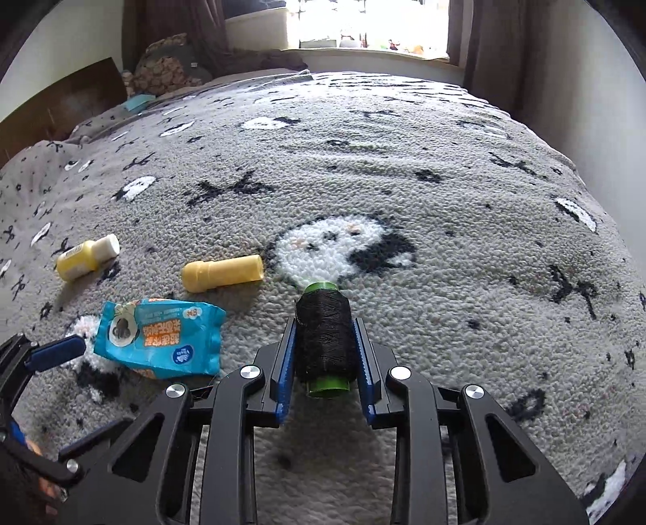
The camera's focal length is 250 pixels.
Should the yellow tube located at (200, 276) go left or right if it is to be horizontally centred in this photo? right
in the photo, does the green tube located at (328, 385) have to go down or up to get to the yellow tube located at (200, 276)? up
Is the yellow tube located at (200, 276) narrow enough to grasp if the fingers open to 40 mm? Answer yes or no. yes
Is the green tube located at (328, 385) closer to the camera or farther from it than the yellow tube located at (200, 276)? closer
